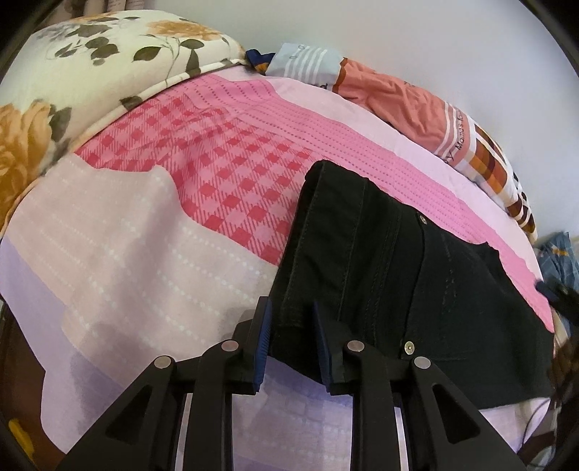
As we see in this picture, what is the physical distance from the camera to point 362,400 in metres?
0.050

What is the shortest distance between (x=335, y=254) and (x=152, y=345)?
0.122 metres

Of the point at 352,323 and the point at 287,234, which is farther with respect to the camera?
the point at 287,234

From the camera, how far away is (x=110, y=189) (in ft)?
0.475

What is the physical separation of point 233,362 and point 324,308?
0.053 meters

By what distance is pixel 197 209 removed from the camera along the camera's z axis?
0.168m

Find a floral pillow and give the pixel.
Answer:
[72, 73]

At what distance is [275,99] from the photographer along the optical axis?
1.044 ft

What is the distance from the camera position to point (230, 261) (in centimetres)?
15.2

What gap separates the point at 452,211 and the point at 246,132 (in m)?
0.329

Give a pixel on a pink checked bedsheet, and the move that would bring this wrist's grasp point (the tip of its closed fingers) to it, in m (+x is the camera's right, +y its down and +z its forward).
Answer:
(224, 174), offset (-0.061, -0.101, 0.066)

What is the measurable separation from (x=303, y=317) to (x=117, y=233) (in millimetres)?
120

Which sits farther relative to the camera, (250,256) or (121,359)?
(250,256)

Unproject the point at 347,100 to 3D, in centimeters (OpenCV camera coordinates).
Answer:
(12.7, -31.6, 40.5)

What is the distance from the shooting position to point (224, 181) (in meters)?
0.191

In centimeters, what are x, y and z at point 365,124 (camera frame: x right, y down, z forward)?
(14.2, -22.5, 35.7)

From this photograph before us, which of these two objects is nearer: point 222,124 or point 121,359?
point 121,359

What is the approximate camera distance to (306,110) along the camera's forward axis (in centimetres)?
32.3

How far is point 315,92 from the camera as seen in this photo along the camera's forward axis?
0.358m
